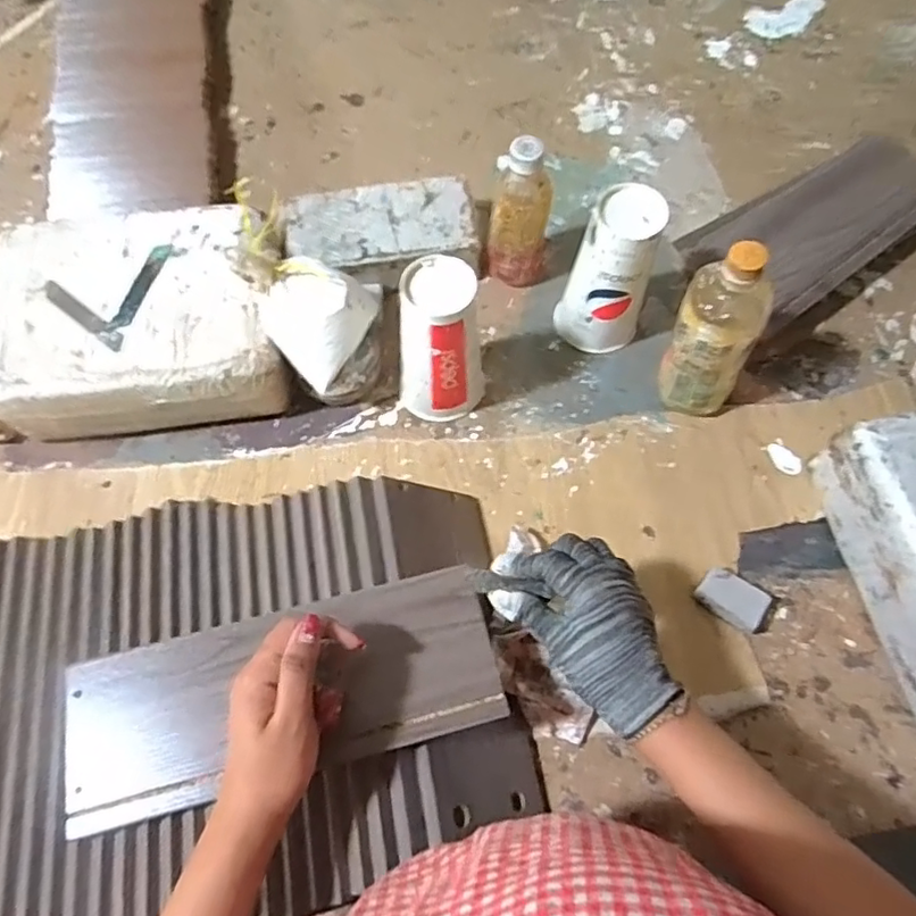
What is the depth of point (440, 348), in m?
0.586
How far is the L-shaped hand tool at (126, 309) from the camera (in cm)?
62.1
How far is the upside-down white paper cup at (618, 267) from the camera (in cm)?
65.1
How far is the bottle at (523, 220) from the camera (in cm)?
67.8
